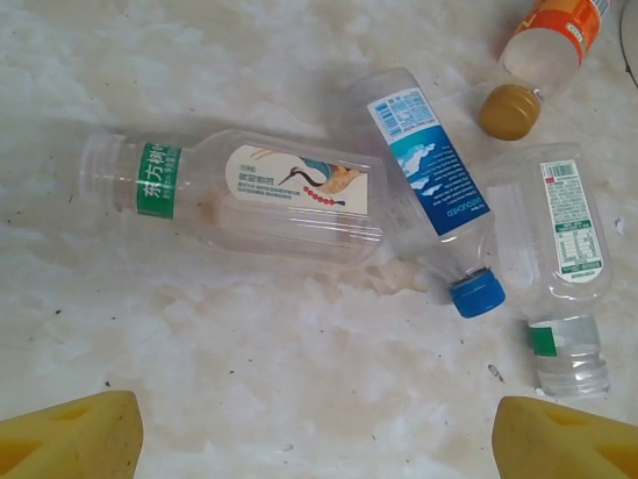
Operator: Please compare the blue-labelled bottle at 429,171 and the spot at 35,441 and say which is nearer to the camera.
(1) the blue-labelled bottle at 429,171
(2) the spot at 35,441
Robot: (2) the spot at 35,441
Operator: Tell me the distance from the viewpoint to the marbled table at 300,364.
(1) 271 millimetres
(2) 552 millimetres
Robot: (1) 271 millimetres
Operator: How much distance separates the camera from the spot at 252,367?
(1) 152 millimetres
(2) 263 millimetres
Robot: (2) 263 millimetres
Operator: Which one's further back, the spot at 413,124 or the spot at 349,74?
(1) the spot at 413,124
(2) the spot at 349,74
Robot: (2) the spot at 349,74
